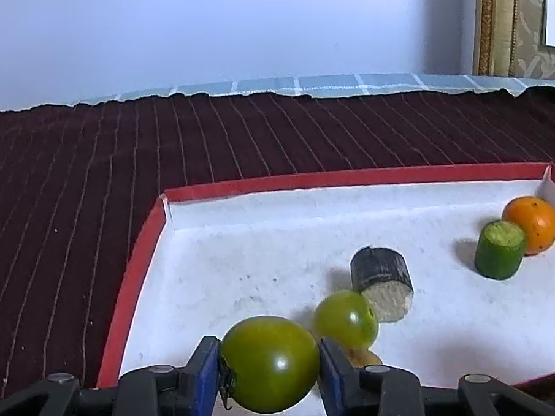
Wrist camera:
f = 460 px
Tell me how far into the scene the green tomato sits, measured from the camera. Answer in a sentence.
The green tomato sits about 13.1 cm away.
Tell me how far into the scene the red tray sits, measured from the camera. Answer in a sentence.
The red tray sits about 24.3 cm away.
Can I get the width of the green tomato? Tell me briefly.
Something like 2.7 cm.
